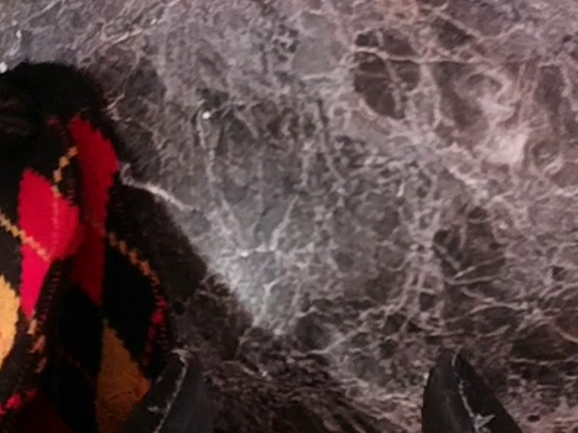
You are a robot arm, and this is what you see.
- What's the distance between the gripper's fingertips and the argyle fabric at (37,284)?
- 7.6cm
